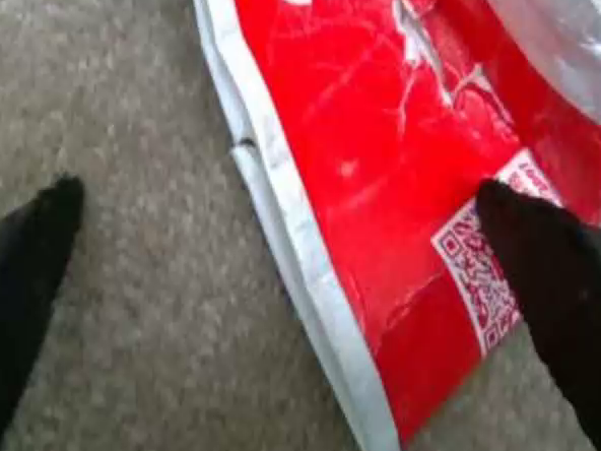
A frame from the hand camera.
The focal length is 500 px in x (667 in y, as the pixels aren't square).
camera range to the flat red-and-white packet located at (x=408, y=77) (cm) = 13.8
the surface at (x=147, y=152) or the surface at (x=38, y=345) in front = surface at (x=38, y=345)
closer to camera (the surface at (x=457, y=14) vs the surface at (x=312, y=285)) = surface at (x=312, y=285)
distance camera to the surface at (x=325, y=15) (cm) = 13.5
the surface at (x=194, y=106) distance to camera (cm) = 12.8
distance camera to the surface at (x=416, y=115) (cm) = 13.6
